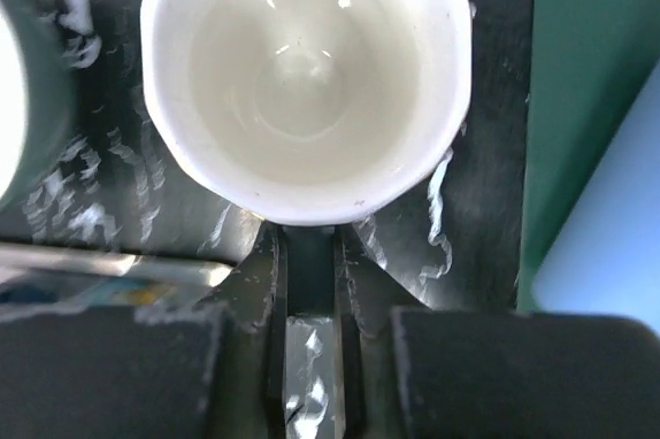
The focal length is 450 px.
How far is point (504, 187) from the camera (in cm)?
24.5
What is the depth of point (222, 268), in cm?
28.2
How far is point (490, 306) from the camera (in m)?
0.255
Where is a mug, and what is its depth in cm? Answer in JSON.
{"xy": [305, 20], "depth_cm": 11.5}
